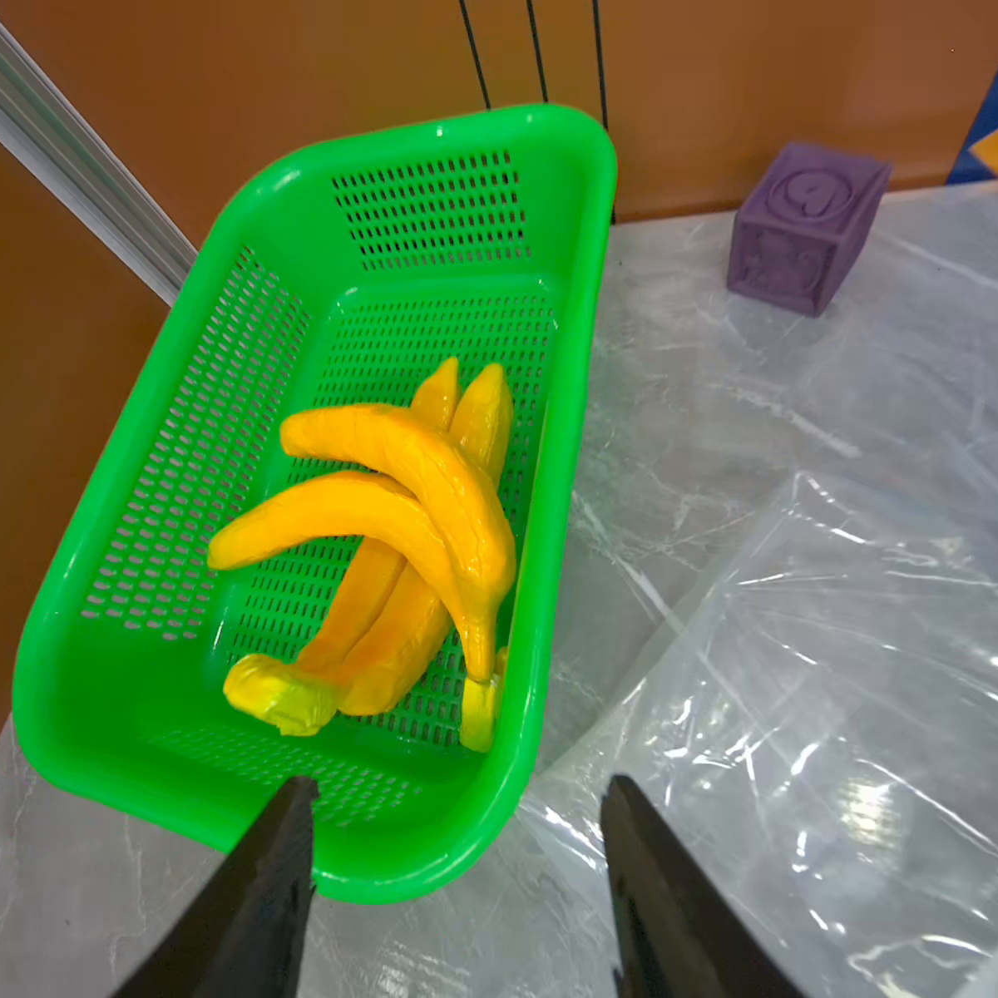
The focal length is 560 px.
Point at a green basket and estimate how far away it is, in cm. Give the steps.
Location: (580, 345)
Endpoints: (218, 849), (519, 107)
Size in the image = √((519 - 218)² + (849 - 107)²) = 801 px
True size ≈ 37.5 cm
Distance from the camera = focal length · true size / size in the image = 560 · 37.5 / 801 = 26.2 cm
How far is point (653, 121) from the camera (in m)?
0.366
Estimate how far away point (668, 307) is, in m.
0.358
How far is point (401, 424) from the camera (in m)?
0.266
